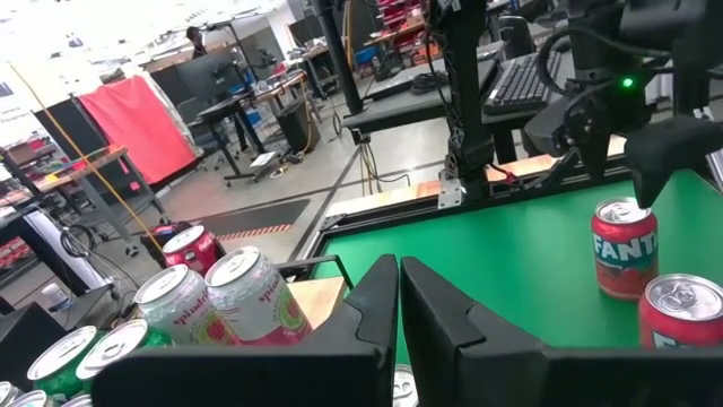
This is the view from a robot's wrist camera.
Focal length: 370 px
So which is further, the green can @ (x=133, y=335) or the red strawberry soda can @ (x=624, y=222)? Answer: The red strawberry soda can
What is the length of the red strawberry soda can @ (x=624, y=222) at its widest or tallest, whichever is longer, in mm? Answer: ~128 mm
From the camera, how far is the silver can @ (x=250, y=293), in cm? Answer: ~32.1 cm
